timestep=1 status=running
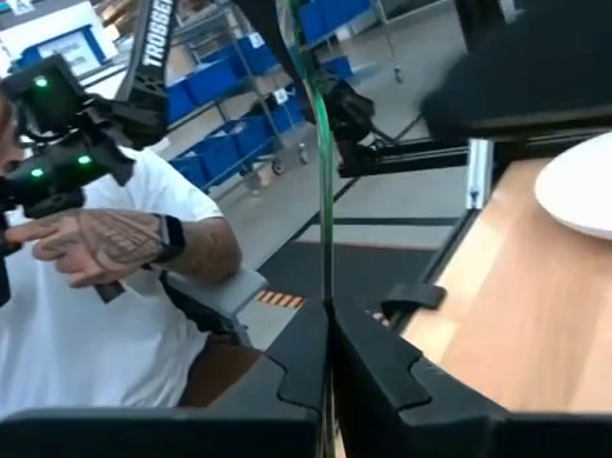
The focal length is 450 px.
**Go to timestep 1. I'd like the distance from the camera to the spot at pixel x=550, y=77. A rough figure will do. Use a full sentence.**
The distance from the camera to the spot at pixel x=550, y=77 is 3in.

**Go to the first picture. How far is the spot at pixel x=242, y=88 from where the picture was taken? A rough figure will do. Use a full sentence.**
The depth of the spot at pixel x=242, y=88 is 152in.

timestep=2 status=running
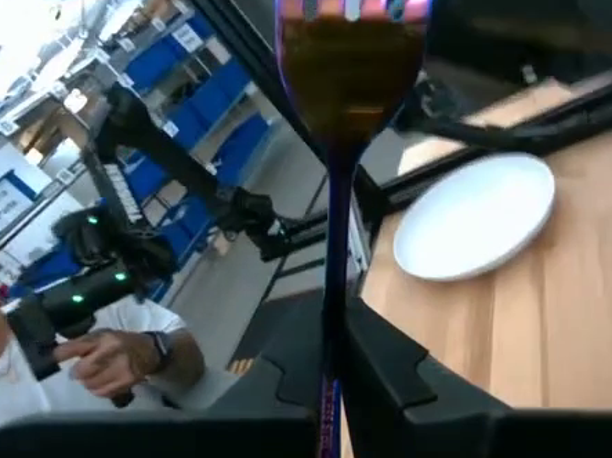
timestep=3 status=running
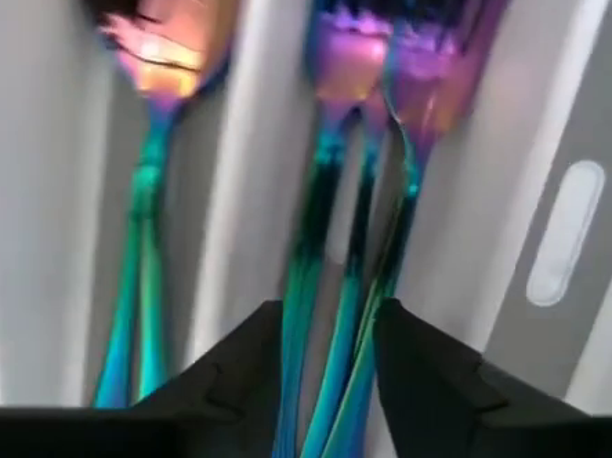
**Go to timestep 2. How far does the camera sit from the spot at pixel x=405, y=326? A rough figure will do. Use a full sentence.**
From the look of it, the spot at pixel x=405, y=326 is 20in from the camera.

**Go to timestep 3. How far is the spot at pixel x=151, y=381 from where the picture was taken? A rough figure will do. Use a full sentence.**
The range from the camera to the spot at pixel x=151, y=381 is 5in.

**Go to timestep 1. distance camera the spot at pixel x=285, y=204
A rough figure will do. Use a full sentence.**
Seen from the camera, the spot at pixel x=285, y=204 lies at a depth of 132in.

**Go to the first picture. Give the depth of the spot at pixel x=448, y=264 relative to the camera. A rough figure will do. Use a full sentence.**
Measured from the camera, the spot at pixel x=448, y=264 is 18in away.

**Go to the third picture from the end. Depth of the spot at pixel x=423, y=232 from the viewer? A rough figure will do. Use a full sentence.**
The scene depth at the spot at pixel x=423, y=232 is 88in.

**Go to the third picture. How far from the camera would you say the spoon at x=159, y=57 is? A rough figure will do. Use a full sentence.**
The camera sees the spoon at x=159, y=57 at a depth of 4in.

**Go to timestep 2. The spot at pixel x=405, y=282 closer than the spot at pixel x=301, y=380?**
no

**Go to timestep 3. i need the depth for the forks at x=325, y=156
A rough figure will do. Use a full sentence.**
From the look of it, the forks at x=325, y=156 are 5in from the camera.

